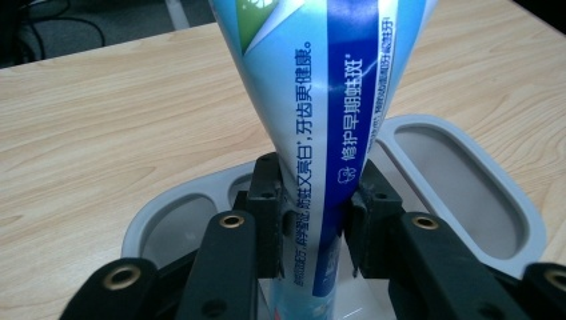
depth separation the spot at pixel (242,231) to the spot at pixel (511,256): 1.5 in
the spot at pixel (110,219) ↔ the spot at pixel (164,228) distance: 5.6 in
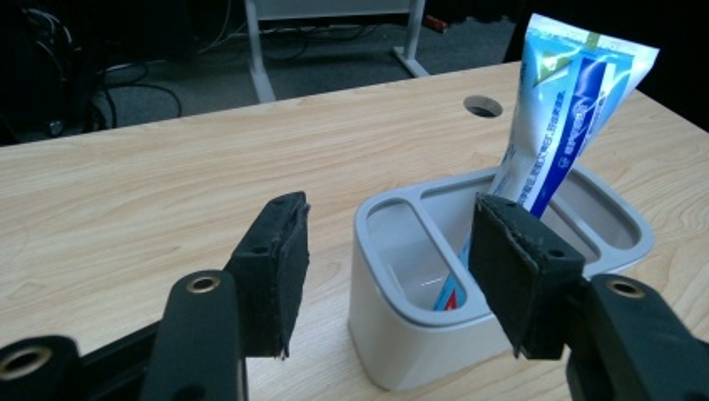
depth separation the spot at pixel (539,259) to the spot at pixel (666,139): 14.4 in
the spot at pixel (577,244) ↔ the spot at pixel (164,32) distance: 63.4 in
